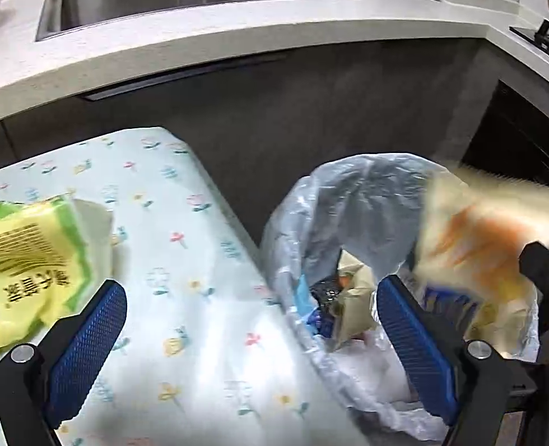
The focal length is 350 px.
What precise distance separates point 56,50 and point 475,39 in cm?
89.9

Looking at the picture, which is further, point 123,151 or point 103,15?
point 103,15

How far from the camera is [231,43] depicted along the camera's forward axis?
15.05 inches

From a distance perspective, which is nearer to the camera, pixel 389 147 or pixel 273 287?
pixel 273 287

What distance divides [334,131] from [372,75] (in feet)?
0.438

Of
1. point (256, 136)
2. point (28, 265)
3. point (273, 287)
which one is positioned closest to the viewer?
point (28, 265)

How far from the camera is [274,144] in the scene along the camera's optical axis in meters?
0.583

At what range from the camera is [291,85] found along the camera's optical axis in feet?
1.656

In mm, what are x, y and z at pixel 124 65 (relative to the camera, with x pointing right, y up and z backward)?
(-168, 174, -331)

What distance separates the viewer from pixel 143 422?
0.552 ft

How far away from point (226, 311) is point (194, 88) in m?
0.314

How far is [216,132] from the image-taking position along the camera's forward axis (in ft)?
1.622

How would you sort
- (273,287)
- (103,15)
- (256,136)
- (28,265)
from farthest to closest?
1. (103,15)
2. (256,136)
3. (273,287)
4. (28,265)

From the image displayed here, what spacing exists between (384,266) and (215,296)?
273 mm

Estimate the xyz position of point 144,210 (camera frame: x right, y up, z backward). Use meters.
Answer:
(-0.104, 0.008, -0.266)

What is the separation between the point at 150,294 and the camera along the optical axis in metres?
0.222

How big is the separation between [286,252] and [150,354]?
0.386 feet

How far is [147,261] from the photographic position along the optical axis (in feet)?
0.779

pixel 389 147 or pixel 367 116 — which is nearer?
pixel 367 116

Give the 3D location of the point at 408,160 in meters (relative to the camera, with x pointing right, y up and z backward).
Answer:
(0.131, 0.058, -0.315)

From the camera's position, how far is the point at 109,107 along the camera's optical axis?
0.366 meters

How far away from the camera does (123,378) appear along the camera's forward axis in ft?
0.602

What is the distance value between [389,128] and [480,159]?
0.358 meters
